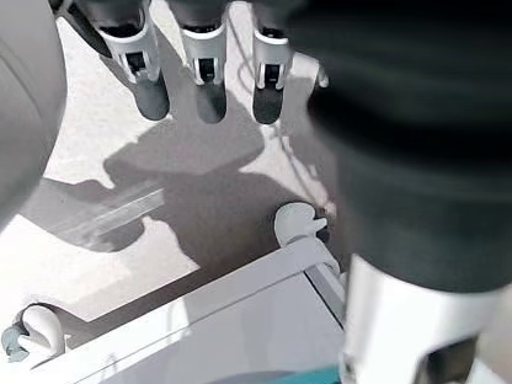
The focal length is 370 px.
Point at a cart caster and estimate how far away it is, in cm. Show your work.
Location: (298, 223)
Edge pixels: (274, 228), (315, 216)
Size in the image = √((315 - 274)² + (228 - 216)²) = 43 px
Actual size ≈ 9.0 cm
Distance from the camera = focal length × actual size / size in the image = 370 × 9.0 / 43 = 77.4 cm
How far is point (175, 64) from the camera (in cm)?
63.5
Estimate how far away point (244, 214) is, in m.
0.78
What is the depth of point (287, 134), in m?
0.72
